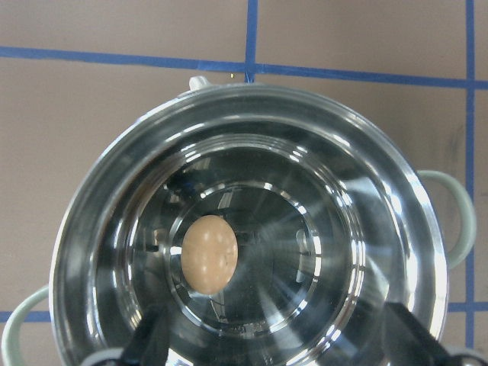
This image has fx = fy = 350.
**Question:** How much space is there between your fingertips and the tan egg at [209, 248]?
(A) 5.0 inches
(B) 2.7 inches
(C) 9.0 inches
**Answer:** A

**Question:** Gripper needs to go left or right to reach the pot at [328, 210]?
(A) right
(B) left
**Answer:** A

**Question:** Given the gripper's current pointing direction, how far ahead of the fingertips is the pot at [328, 210]?
(A) 9.3 inches
(B) 5.3 inches
**Answer:** B

